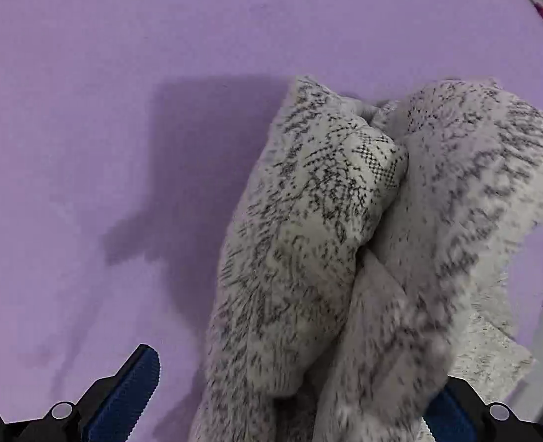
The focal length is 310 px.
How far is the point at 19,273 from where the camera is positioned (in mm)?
160

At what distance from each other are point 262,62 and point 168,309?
0.590 feet

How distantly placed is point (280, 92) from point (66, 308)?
20.7 cm

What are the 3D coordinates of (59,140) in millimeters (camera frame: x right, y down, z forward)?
(-131, -56, 155)

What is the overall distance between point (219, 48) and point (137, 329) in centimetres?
20.1

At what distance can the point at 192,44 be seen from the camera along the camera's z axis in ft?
0.575

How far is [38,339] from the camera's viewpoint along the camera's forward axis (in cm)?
17.0

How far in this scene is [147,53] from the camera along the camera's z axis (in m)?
0.166

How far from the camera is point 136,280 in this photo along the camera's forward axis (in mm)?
188

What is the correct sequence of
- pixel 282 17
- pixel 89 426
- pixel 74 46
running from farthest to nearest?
pixel 282 17 → pixel 74 46 → pixel 89 426

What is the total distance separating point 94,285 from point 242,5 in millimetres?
219

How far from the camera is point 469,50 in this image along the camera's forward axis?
26.3 centimetres

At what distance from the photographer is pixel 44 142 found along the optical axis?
15.3cm

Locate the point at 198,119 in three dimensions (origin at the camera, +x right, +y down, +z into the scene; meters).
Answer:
(-0.045, -0.064, 0.182)

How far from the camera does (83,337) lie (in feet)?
0.591

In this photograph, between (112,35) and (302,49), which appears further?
(302,49)

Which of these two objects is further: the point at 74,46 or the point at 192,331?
the point at 192,331

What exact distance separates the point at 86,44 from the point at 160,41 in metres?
0.050

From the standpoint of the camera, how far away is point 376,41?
8.76 inches

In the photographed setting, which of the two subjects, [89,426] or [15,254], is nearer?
[89,426]

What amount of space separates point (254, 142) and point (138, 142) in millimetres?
74

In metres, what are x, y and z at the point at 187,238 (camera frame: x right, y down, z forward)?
(-0.054, 0.011, 0.196)

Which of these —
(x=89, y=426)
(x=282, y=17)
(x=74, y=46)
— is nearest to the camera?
(x=89, y=426)
